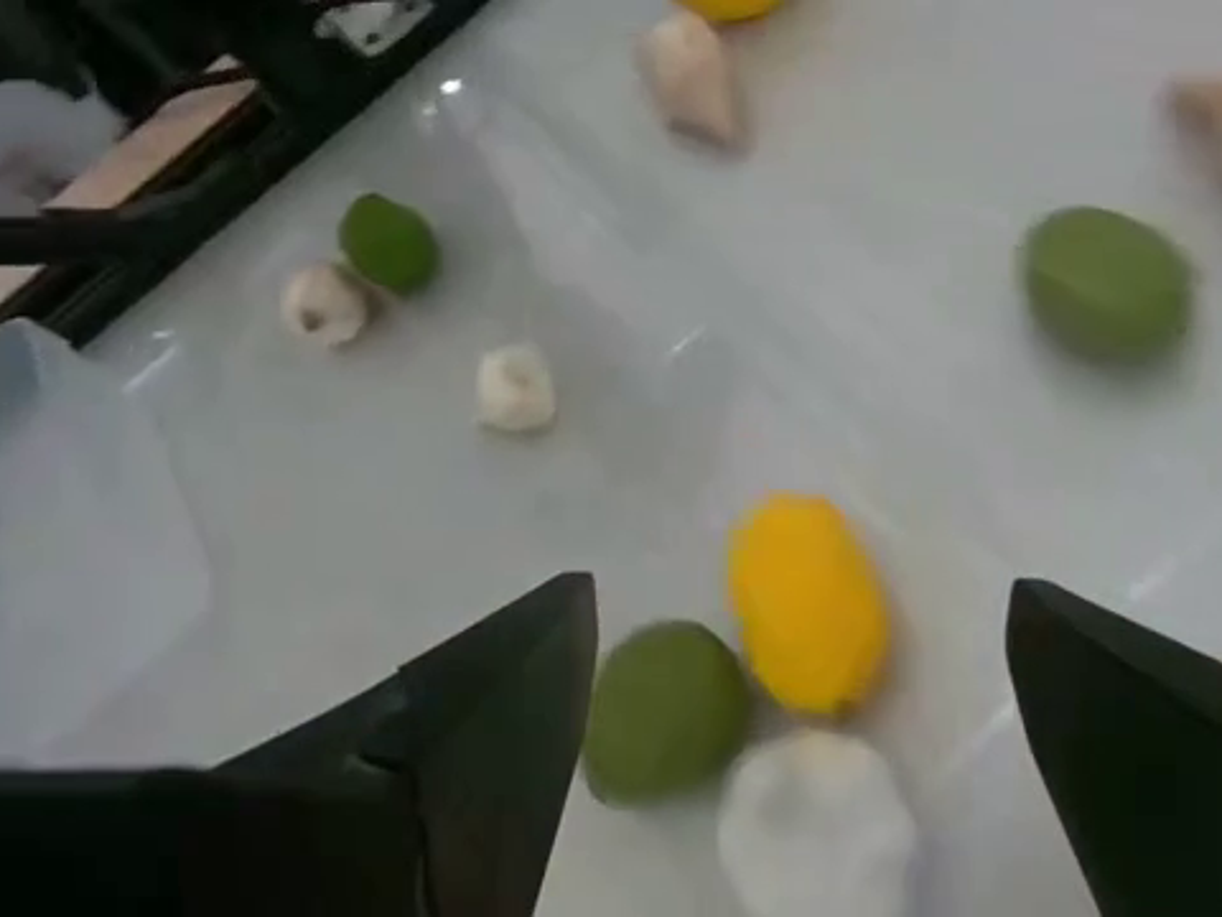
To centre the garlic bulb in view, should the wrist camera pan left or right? right
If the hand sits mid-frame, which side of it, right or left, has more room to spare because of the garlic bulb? left
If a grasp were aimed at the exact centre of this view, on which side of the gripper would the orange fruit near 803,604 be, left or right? right
